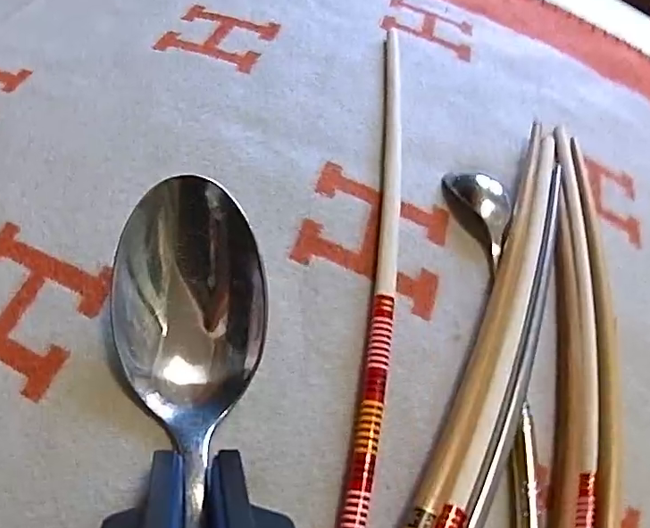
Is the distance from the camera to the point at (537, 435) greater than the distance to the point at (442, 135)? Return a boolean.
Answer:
False
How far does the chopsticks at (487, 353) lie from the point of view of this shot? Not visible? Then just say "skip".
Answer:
Looking through the camera, the chopsticks at (487, 353) are about 14.9 centimetres away.
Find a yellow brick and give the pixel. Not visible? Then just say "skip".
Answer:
skip
